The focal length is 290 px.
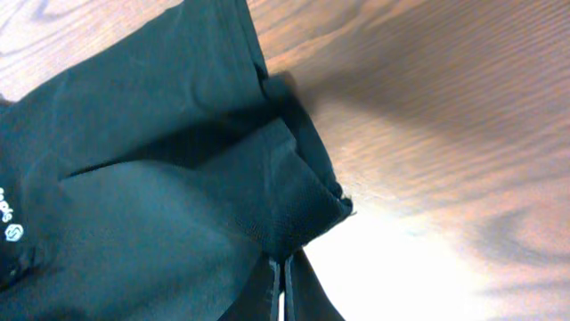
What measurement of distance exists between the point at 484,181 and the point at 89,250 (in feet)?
1.31

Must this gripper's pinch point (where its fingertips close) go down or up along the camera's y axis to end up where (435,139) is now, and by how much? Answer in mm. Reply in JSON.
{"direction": "up", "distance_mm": 50}

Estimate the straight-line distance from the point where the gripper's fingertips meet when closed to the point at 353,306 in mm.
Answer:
186

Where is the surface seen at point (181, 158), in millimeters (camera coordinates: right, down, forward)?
(-104, -1, 297)

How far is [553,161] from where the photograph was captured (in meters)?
0.20

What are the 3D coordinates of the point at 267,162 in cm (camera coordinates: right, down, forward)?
(-1.3, 0.3, 26.5)

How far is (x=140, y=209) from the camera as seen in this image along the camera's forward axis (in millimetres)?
308

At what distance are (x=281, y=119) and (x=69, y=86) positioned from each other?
0.951ft

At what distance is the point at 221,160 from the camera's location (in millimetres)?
282

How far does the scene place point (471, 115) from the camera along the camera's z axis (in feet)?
0.73

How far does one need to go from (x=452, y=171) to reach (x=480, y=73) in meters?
0.08

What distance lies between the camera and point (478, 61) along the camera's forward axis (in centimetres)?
22.2

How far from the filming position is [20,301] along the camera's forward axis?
35.2 centimetres

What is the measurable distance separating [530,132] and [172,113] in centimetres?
31.3

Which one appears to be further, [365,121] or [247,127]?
[247,127]

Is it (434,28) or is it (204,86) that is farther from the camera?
(204,86)

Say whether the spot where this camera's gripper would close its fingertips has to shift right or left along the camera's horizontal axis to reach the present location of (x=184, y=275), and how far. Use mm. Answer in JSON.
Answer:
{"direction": "left", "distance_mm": 98}

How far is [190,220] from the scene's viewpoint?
0.29 metres

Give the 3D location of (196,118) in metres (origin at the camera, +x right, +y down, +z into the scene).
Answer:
(-0.088, -0.042, 0.295)

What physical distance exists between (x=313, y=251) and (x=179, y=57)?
0.24 m

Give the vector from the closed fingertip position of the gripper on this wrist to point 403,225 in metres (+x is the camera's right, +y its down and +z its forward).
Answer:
(0.099, 0.019, 0.140)

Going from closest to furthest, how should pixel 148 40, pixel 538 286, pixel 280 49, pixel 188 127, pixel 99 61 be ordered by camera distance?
pixel 538 286 < pixel 280 49 < pixel 188 127 < pixel 148 40 < pixel 99 61

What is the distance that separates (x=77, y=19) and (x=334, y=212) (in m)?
0.41

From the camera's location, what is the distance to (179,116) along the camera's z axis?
11.86 inches

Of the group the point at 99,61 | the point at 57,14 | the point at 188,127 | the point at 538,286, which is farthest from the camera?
the point at 57,14

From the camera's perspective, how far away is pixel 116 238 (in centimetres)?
31.8

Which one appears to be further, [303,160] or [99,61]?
[99,61]
